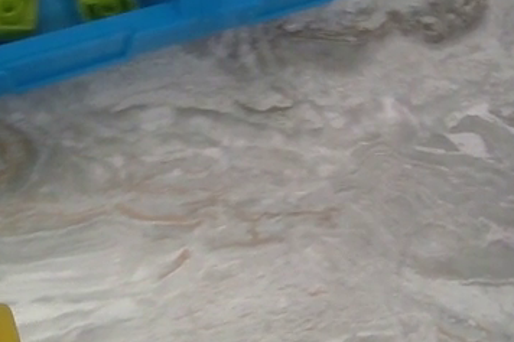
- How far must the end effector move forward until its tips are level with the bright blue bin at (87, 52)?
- About 0.233 m
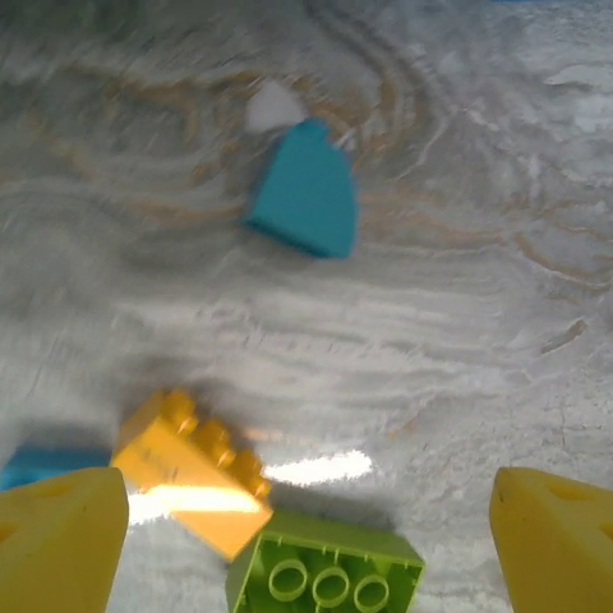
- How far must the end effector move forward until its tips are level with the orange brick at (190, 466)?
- About 0.041 m
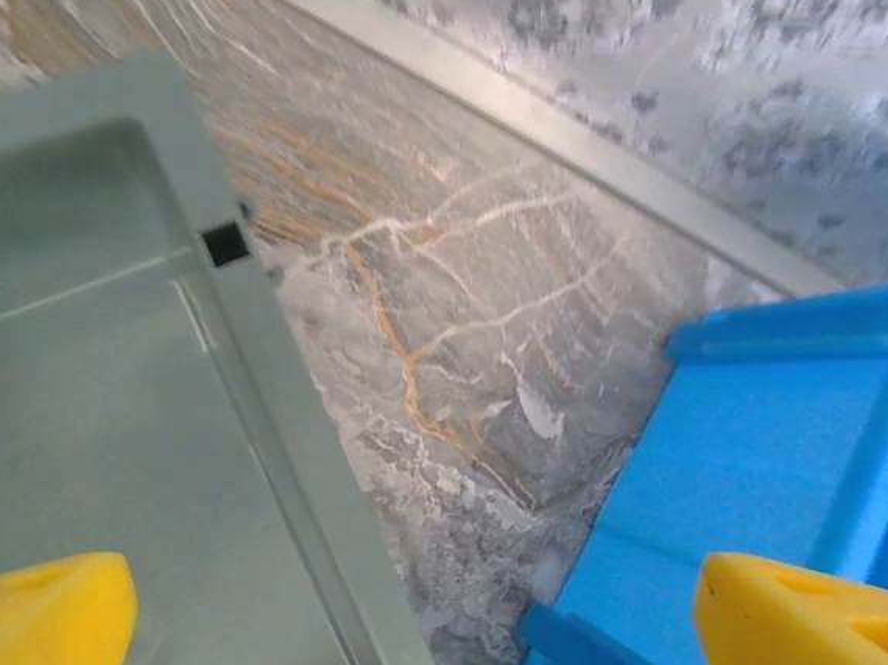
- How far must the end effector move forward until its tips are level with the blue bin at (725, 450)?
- About 0.116 m
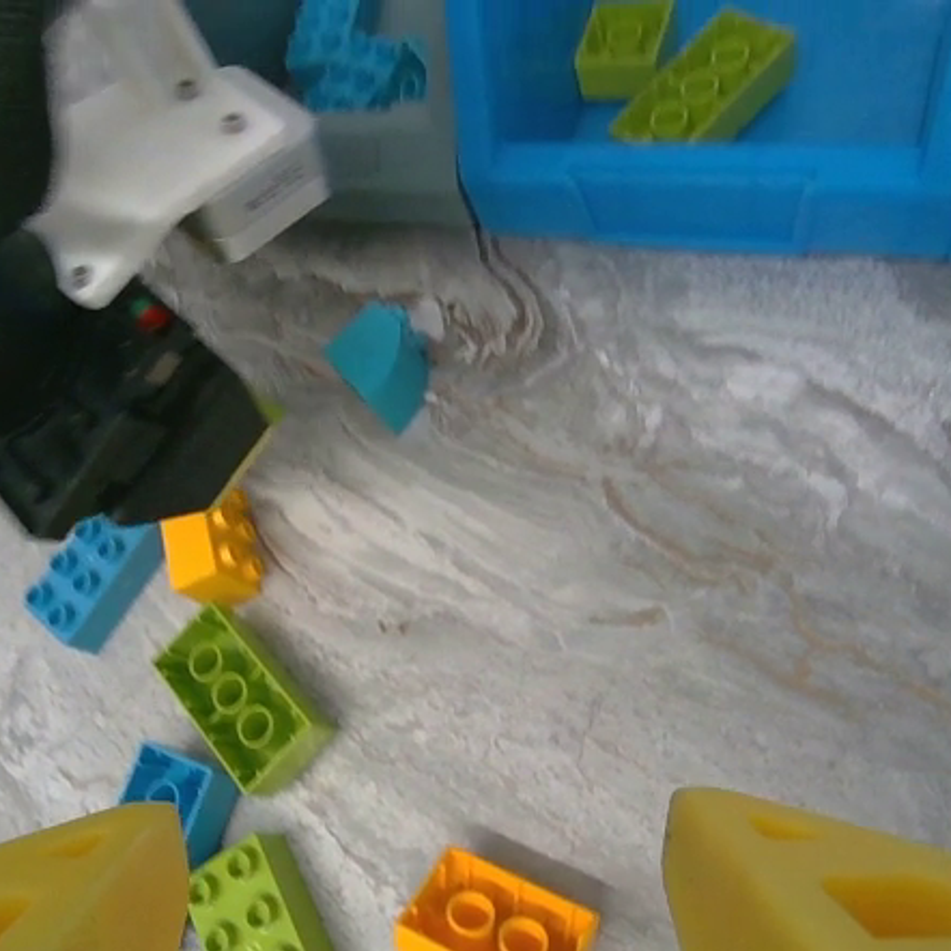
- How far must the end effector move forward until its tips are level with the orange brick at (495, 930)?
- About 0.092 m
